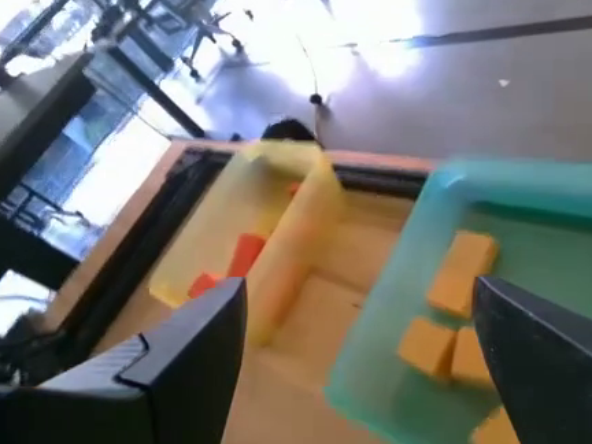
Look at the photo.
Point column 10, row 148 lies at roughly 0.820 meters from the camera.
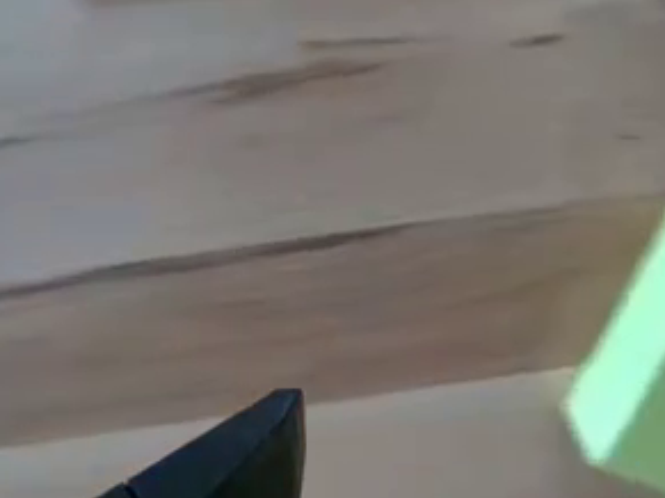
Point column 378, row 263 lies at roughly 0.181 meters from the camera.
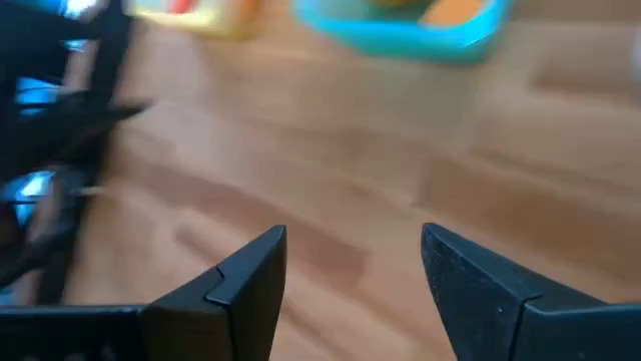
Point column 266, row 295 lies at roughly 0.081 meters from the camera.
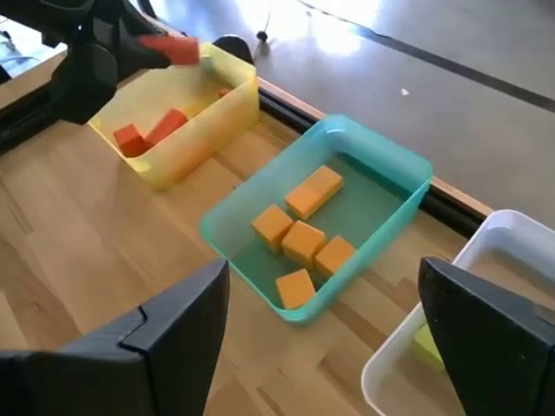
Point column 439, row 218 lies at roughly 0.366 meters from the camera.
